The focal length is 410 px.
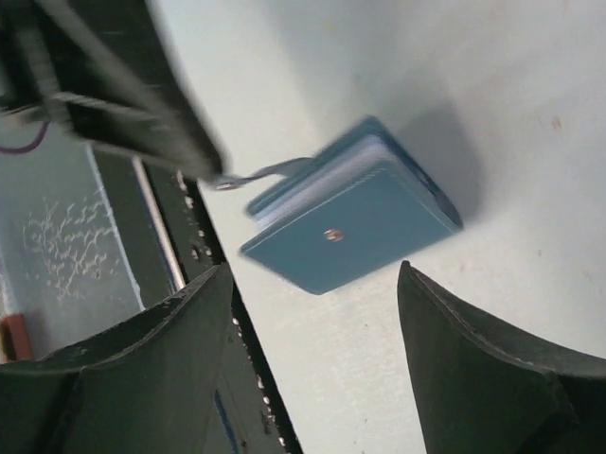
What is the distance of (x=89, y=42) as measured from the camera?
16.0 cm

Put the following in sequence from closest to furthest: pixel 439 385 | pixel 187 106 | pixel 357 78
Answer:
1. pixel 439 385
2. pixel 187 106
3. pixel 357 78

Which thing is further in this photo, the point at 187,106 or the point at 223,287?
the point at 187,106

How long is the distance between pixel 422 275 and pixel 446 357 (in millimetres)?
37

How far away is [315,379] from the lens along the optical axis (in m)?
0.29

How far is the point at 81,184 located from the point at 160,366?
1.496 feet

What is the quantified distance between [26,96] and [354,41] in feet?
0.59

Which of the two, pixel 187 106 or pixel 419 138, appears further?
pixel 419 138

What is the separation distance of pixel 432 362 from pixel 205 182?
12.6 centimetres

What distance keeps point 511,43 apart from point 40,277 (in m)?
0.62

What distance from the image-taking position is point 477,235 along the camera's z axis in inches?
8.55

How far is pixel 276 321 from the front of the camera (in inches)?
12.36

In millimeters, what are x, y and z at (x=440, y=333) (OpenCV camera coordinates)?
(33, 26, 97)

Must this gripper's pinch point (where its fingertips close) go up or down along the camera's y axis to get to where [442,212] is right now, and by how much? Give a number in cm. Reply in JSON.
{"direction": "up", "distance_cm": 2.4}

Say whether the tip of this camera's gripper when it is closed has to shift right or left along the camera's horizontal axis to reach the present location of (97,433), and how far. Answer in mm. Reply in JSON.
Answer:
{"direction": "left", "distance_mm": 34}

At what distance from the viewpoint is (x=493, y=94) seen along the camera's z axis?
0.676 feet

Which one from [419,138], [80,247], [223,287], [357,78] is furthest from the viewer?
[80,247]

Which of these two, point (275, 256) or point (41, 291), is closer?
point (275, 256)

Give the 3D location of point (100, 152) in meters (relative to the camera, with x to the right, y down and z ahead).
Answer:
(-0.215, -0.079, 0.440)

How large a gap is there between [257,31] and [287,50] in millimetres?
34

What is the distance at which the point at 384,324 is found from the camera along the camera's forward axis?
0.26 meters

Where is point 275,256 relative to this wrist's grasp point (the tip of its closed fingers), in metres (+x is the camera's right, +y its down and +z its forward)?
(-0.018, -0.001, 0.065)

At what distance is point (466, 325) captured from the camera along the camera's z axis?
3.50 inches

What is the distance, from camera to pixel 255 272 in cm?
32.3

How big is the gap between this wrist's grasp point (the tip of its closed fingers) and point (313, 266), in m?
0.07

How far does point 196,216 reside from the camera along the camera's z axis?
36.1 cm

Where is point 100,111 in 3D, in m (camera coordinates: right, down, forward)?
(-0.097, -0.056, 0.198)
